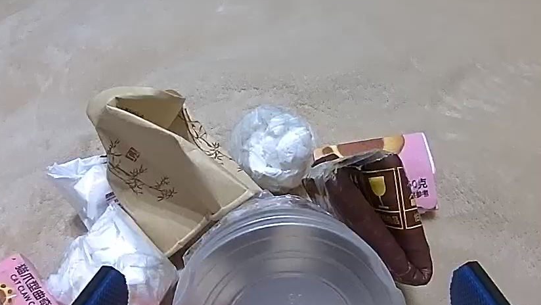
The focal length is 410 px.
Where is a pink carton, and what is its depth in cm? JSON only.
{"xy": [18, 290], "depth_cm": 15.3}
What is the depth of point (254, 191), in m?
0.166
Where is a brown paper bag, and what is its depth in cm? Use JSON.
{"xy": [171, 178], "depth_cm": 17.6}
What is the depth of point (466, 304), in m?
0.101
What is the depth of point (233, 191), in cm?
16.3
